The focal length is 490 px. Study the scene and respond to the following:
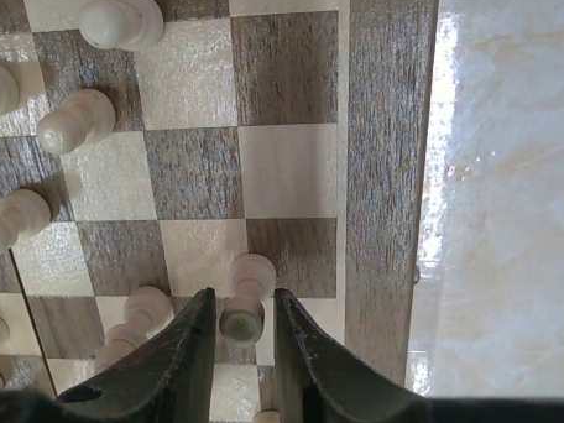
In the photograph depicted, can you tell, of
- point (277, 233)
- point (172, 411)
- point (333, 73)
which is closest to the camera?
point (172, 411)

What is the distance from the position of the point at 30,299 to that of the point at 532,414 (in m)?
0.187

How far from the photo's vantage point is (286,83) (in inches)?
5.59

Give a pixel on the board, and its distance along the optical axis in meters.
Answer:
[393, 119], 0.144 meters

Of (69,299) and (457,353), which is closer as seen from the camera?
(69,299)

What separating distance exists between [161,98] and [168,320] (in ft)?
0.263

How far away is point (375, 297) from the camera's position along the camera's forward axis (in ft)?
0.551

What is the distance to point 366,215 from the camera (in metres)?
0.156

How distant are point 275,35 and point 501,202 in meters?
0.100

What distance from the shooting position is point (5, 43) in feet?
0.469

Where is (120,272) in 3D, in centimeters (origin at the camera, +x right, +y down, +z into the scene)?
(-5.9, 2.2, 17.2)

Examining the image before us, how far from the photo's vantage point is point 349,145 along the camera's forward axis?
0.148m

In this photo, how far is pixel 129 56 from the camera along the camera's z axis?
0.142 metres

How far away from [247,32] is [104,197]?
0.071m

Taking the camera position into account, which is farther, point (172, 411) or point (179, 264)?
point (179, 264)

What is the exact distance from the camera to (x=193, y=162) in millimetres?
154

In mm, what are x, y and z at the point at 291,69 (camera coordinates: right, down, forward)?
(2, -40, 140)

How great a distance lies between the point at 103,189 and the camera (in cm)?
15.9
